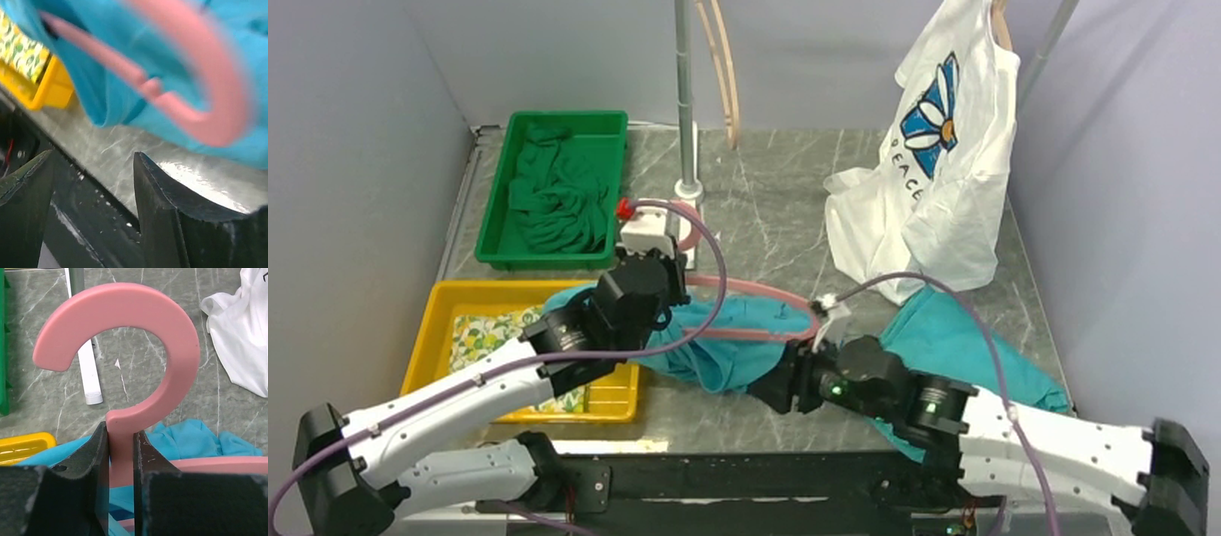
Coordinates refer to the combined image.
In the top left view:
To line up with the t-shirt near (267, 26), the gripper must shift right.
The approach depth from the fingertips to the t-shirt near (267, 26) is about 9 cm.
